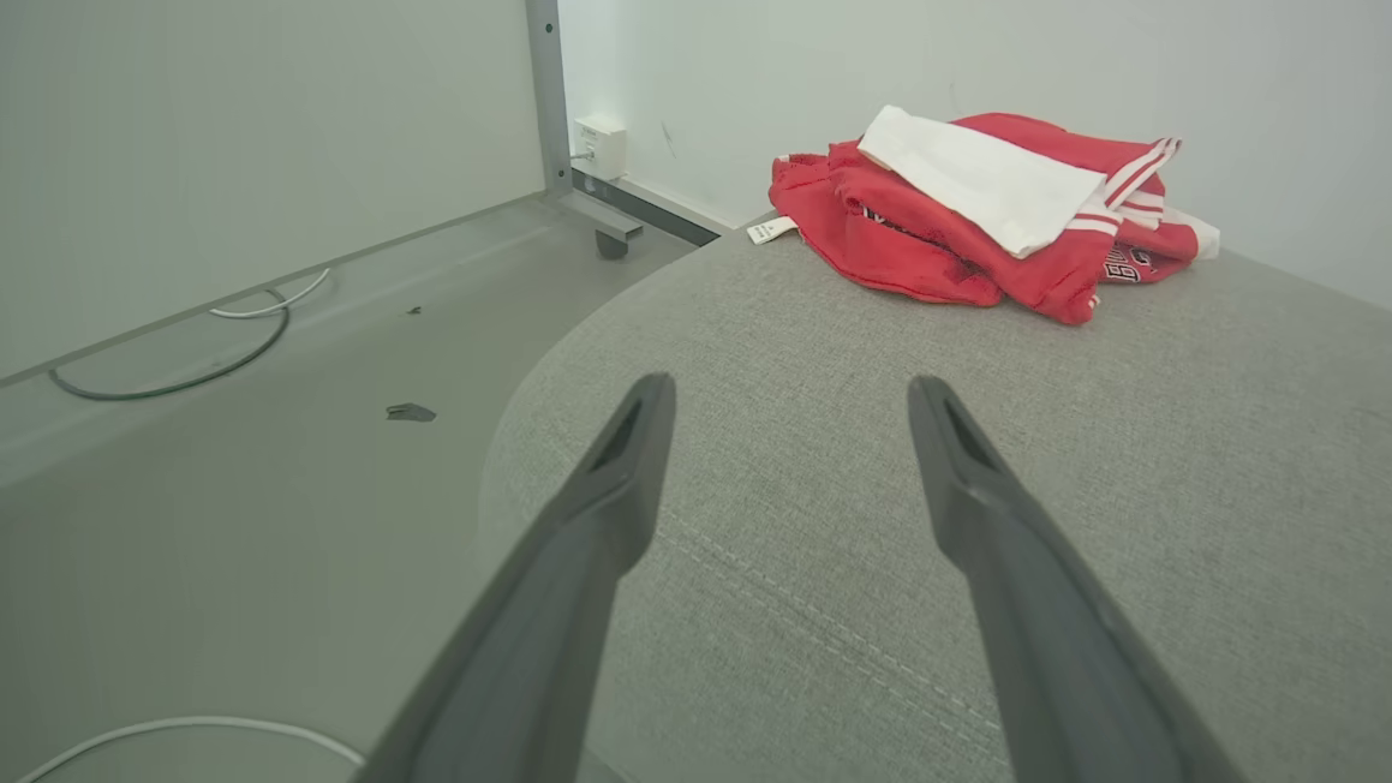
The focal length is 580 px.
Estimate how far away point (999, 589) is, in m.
0.073
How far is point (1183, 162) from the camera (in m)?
0.619
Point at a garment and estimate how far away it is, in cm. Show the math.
Pixel: (986, 208)
Endpoints: (859, 147), (1073, 220)
Size in pixels = sqrt((1073 - 859)**2 + (220 - 147)**2) = 226 px
True size ~ 12.9 cm
Distance = focal length * true size / size in pixels = 580 * 12.9 / 226 = 33.1 cm
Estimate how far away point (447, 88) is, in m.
0.797
